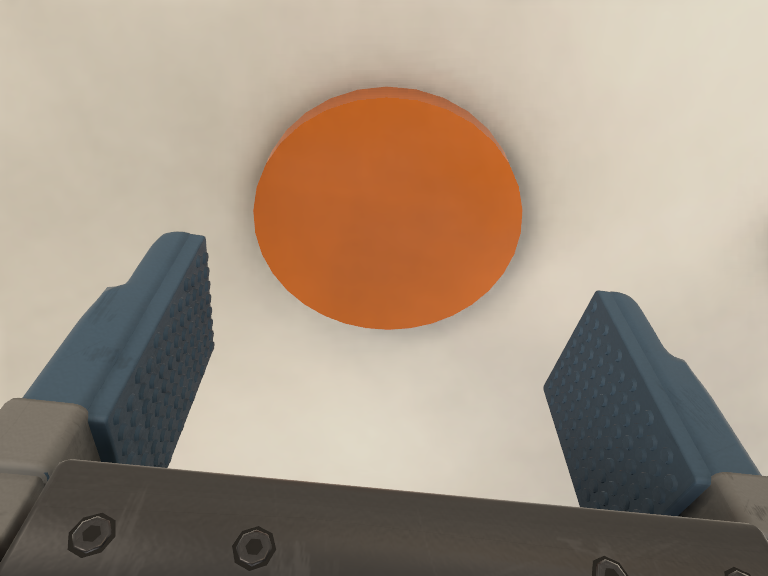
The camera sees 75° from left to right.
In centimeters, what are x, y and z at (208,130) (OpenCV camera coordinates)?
(-5.6, -5.0, 15.8)

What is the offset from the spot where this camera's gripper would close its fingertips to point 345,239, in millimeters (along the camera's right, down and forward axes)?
(-16, -25, 40)

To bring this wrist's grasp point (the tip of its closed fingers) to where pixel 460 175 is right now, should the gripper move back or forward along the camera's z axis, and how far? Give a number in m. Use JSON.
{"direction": "forward", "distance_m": 0.024}

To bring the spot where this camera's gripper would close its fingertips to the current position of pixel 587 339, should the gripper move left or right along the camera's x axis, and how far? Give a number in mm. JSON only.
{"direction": "right", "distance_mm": 48}

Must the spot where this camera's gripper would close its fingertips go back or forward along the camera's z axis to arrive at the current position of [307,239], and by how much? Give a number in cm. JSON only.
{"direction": "forward", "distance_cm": 4.0}

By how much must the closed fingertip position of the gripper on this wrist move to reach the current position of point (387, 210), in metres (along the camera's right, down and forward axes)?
(-0.002, -0.034, 0.032)

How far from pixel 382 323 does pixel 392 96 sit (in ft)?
0.28

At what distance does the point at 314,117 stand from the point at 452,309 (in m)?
0.09

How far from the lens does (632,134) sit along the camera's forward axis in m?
0.16

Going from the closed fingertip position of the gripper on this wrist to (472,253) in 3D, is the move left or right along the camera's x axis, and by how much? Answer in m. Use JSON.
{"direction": "right", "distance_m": 0.028}

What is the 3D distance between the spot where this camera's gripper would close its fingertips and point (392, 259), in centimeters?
4.8

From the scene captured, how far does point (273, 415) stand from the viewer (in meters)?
0.25

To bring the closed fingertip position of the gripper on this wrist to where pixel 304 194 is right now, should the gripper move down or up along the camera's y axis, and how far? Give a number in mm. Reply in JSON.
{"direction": "up", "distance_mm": 39}

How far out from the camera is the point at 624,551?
0.209 feet

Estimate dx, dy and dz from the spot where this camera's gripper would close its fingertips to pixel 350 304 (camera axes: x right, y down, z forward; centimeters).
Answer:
(-1.6, -0.2, 5.8)

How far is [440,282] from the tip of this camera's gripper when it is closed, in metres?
0.06

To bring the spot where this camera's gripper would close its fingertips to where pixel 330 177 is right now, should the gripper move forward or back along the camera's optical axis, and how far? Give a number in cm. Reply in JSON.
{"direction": "forward", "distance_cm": 2.5}

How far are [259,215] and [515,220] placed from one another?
0.09 meters

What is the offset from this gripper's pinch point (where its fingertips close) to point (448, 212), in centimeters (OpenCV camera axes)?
(1.8, -3.3, 3.2)

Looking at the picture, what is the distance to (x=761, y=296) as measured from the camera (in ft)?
0.65
